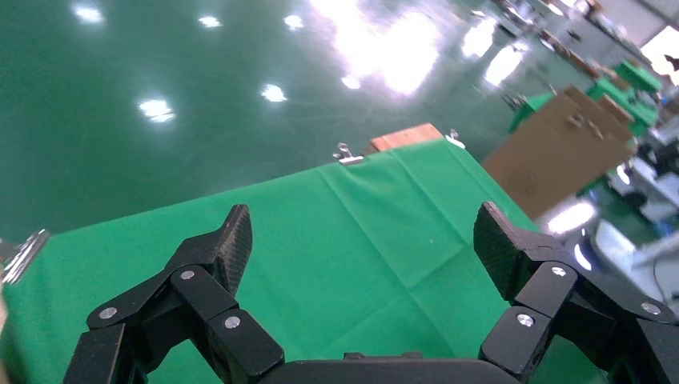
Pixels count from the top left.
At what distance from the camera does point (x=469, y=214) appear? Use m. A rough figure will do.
0.84 m
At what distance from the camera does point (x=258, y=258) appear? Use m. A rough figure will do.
0.54 m
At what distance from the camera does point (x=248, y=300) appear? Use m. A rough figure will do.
0.50 m
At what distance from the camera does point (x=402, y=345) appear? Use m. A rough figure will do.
0.58 m
